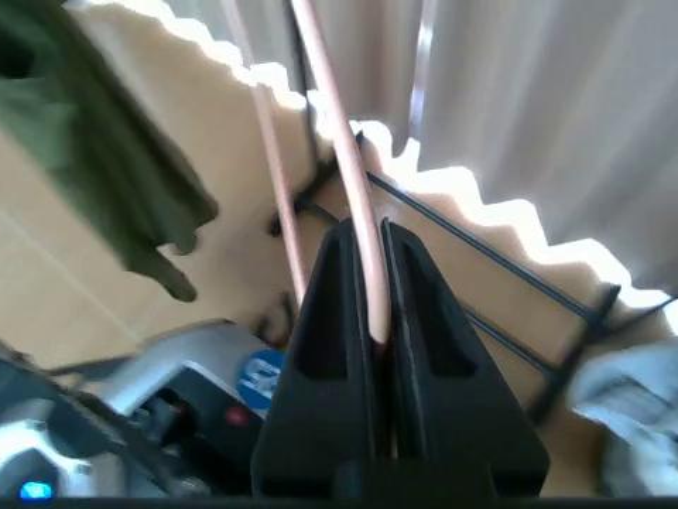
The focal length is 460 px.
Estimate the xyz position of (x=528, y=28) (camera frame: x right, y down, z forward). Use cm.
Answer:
(30.1, -35.7, 72.7)

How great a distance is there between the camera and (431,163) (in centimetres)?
114.5

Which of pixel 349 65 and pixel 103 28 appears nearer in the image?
pixel 349 65

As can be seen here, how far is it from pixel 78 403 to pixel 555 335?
2.933ft

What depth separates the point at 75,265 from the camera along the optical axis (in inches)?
45.82

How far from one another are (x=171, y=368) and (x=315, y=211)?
0.527 meters

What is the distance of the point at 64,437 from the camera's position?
0.366 m

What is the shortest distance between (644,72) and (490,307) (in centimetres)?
52.2

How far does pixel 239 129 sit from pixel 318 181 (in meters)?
0.282

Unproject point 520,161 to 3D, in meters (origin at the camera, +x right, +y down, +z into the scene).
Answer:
(0.384, -0.195, 0.974)

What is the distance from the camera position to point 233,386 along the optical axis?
2.484 feet

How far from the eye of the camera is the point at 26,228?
1.220 meters

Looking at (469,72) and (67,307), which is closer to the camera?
(469,72)

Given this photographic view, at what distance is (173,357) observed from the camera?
0.785 m

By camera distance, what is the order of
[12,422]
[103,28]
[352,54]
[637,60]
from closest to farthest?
[12,422] → [637,60] → [352,54] → [103,28]

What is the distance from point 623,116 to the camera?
2.523 ft

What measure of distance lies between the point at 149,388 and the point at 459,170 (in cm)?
82.7

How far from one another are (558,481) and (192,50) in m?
1.440

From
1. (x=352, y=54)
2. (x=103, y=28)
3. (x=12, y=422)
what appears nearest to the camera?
(x=12, y=422)

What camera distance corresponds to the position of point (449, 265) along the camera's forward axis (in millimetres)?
1060

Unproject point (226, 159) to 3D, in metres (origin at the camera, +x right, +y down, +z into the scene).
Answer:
(-0.299, -0.254, 1.226)

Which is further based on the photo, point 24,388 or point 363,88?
point 363,88

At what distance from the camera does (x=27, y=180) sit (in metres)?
1.277
